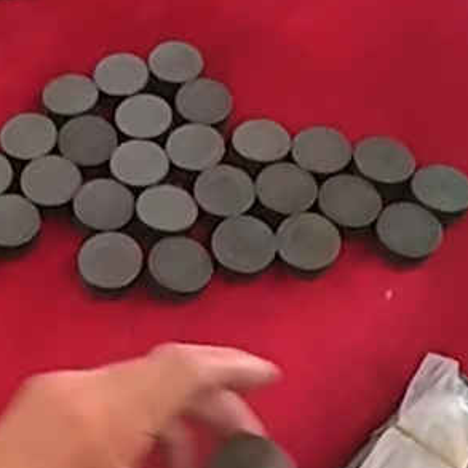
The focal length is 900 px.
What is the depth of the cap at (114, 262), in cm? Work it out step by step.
Edge pixels: (76, 262), (143, 262)
True size ≈ 3.6 cm
Size in pixels = 143 − 76 = 67 px
Distance from the camera = focal length × true size / size in pixels = 900 × 3.6 / 67 = 48.4 cm
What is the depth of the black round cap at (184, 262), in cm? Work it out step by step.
Edge pixels: (146, 266), (213, 266)
True size ≈ 3.5 cm
Size in pixels = 213 − 146 = 67 px
Distance from the camera = focal length × true size / size in pixels = 900 × 3.5 / 67 = 47.0 cm
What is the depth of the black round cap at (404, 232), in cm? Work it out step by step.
Edge pixels: (374, 230), (443, 230)
True size ≈ 3.6 cm
Size in pixels = 443 − 374 = 69 px
Distance from the camera = focal length × true size / size in pixels = 900 × 3.6 / 69 = 47.0 cm
